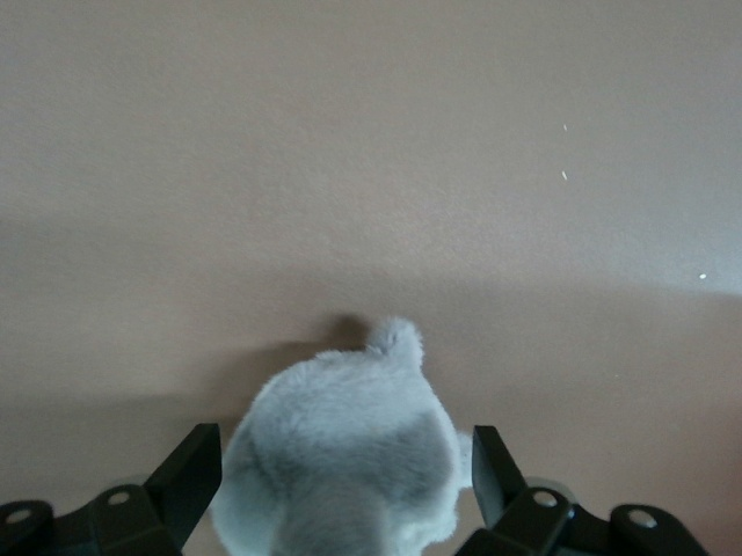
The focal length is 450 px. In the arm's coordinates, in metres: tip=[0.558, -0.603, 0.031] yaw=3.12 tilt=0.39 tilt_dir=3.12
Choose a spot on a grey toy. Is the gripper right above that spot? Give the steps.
Grey toy: at (342, 405)
Spot straight below the gripper: (346, 452)
Error right in the picture ≈ -0.004 m
Error up in the picture ≈ 0.023 m
Picture right, in the arm's axes = (cos(yaw), sin(yaw)) = (cos(3.12), sin(3.12)) = (-1.000, 0.022)
Picture up, in the arm's axes = (-sin(yaw), cos(yaw)) = (-0.022, -1.000)
Move = error right × picture right + error up × picture up = -0.004 × (-1.000, 0.022) + 0.023 × (-0.022, -1.000) = (0.003, -0.023) m
Target = tip + move = (0.558, -0.603) + (0.003, -0.023) = (0.561, -0.626) m
Distance to move = √(0.003² + (-0.023)²) = 0.023 m
Lined up (within 0.02 m)? 0.023 ≥ 0.02, so no
